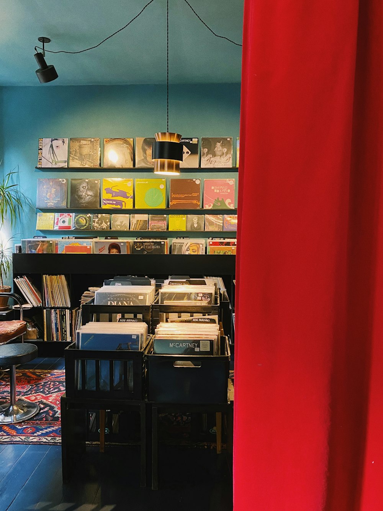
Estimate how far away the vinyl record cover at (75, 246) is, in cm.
413.3
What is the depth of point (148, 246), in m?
4.195
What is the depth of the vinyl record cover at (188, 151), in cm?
477.7
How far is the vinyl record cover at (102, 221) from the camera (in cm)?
486.3
